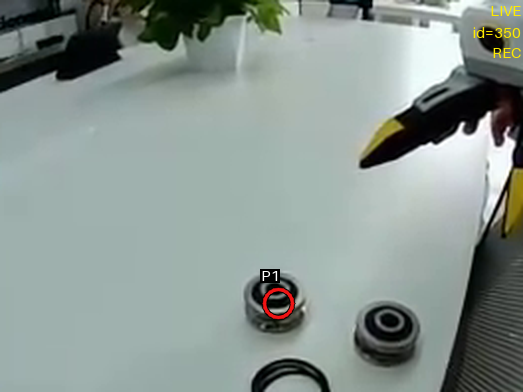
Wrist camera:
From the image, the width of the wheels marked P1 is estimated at 4.1 cm.
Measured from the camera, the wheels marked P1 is 27.5 cm away.
